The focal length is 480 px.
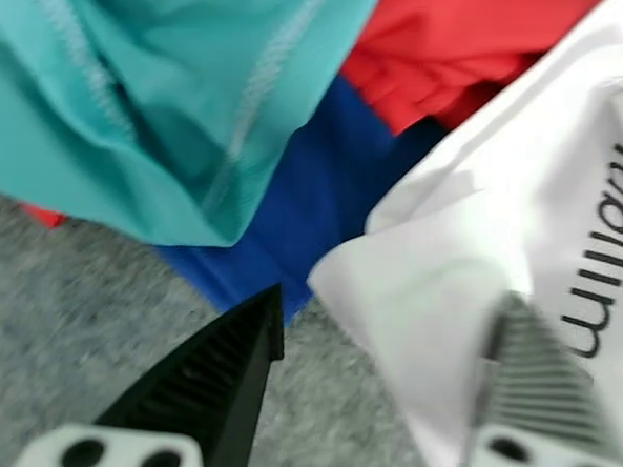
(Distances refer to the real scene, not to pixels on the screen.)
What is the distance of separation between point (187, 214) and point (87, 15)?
55 mm

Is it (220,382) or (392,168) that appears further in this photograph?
(392,168)

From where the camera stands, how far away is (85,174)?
0.123m

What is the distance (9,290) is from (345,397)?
4.25 inches

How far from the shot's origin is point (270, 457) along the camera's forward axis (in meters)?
0.146

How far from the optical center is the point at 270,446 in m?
0.146

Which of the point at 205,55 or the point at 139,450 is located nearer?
the point at 139,450

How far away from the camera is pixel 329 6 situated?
0.113 meters

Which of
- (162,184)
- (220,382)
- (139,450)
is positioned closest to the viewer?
(139,450)

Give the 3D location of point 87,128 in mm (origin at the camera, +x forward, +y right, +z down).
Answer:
(114, -54, -25)

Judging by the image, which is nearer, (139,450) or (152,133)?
(139,450)

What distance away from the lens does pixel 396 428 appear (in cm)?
15.0

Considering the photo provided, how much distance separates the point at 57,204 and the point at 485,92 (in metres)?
0.124

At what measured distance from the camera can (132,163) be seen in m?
0.119

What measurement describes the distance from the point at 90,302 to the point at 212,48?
0.085 m

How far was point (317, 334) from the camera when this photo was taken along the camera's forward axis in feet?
0.493

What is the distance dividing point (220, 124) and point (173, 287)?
54mm

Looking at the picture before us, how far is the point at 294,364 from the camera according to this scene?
149mm

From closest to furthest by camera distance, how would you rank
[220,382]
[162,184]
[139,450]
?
[139,450] < [220,382] < [162,184]

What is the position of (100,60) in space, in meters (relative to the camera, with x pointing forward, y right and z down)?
(0.120, -0.054, -0.044)

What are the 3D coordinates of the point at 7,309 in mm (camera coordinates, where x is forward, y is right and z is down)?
(145, -93, 23)

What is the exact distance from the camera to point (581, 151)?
127 millimetres

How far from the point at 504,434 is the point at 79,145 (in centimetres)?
11.4
